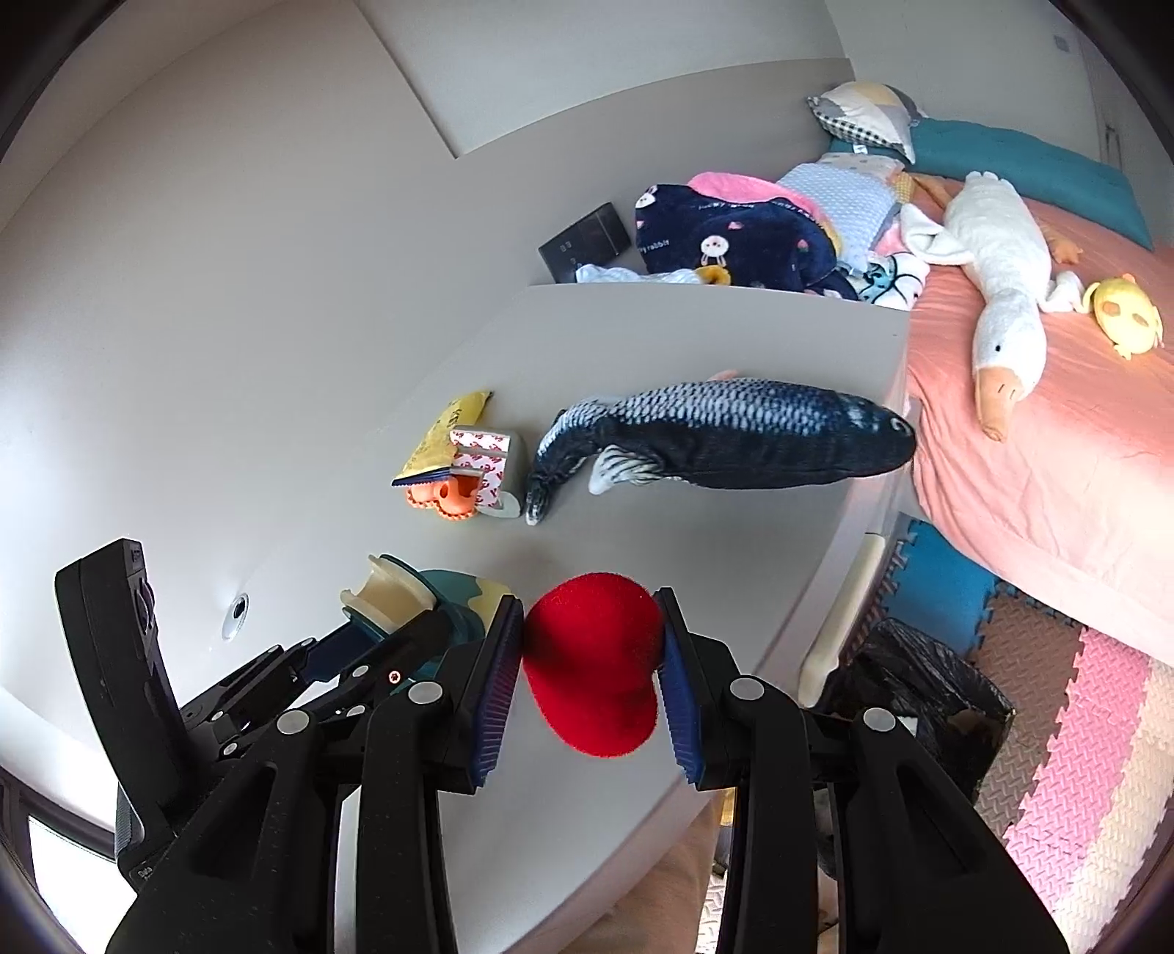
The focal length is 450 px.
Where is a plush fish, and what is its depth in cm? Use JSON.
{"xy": [743, 432], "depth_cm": 20.4}
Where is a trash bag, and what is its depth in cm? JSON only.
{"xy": [907, 674], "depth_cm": 58.9}
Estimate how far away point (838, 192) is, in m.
0.685
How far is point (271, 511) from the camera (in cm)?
44.5
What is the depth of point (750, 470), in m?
0.206
